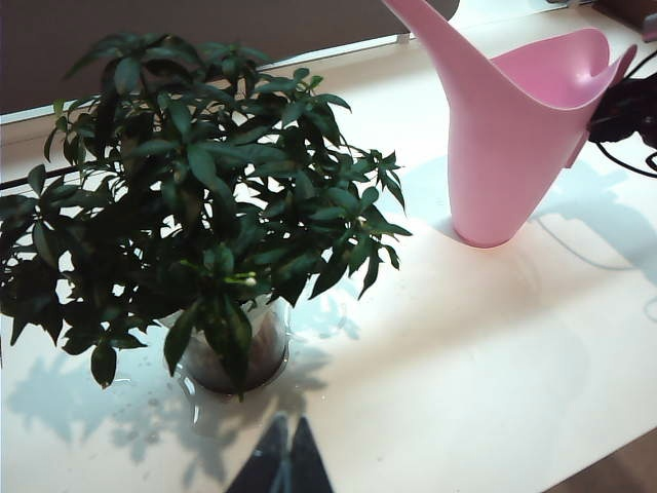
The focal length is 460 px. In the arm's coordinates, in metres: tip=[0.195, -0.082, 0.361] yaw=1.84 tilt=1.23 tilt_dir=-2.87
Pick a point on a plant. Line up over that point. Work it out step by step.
Plant: at (216, 197)
Going straight down, the gripper lands: below the picture
Gap right in the picture ≈ -0.044 m
Gap up in the picture ≈ 0.112 m
Picture right, in the arm's axes = (cos(yaw), sin(yaw)) = (cos(1.84), sin(1.84)) = (-0.266, 0.964)
Picture up, in the arm's axes = (-sin(yaw), cos(yaw)) = (-0.964, -0.266)
Move = gap right × picture right + gap up × picture up = -0.044 × (-0.266, 0.964) + 0.112 × (-0.964, -0.266) = (-0.096, -0.072) m
Target = tip + move = (0.195, -0.082) + (-0.096, -0.072) = (0.099, -0.154) m
Distance to move = √((-0.096)² + (-0.072)²) = 0.120 m
Lined up before the move (within 0.02 m)? 0.120 ≥ 0.02, so no
